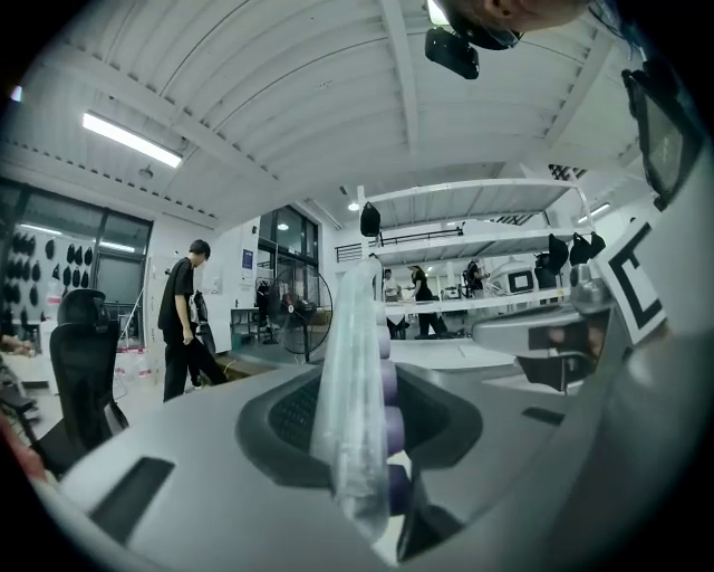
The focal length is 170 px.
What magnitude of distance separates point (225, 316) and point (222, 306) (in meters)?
0.189

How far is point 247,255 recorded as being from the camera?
3.492m

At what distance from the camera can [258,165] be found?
1716 mm

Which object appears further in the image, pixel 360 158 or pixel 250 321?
pixel 250 321

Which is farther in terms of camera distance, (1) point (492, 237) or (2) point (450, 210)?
(2) point (450, 210)

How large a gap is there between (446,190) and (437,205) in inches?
9.52

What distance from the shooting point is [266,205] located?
2313 mm

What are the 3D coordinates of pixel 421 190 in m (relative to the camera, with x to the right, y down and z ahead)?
(0.449, -0.674, 1.081)

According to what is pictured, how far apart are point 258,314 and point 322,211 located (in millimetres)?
5115

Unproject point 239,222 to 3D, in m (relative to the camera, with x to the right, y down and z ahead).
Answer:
(-2.176, -1.119, 2.603)

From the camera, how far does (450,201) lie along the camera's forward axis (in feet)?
4.020

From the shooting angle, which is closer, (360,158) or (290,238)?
(360,158)

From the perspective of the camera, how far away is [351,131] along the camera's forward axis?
1.443 metres

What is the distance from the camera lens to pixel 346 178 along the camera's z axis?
191.5 cm

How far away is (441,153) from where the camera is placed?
157.4cm

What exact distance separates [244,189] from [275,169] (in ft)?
2.198

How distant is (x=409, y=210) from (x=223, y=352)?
3.513 m

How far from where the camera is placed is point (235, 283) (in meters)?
3.143

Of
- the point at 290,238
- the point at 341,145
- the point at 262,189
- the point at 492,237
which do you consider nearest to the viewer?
the point at 492,237

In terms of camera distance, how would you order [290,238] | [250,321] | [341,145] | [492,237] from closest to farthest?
[492,237] < [341,145] < [250,321] < [290,238]

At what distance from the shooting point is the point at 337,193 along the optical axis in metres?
5.750

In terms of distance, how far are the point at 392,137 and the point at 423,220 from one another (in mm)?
1047

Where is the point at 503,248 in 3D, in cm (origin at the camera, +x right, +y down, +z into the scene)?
(121.4, -29.8, 114.1)
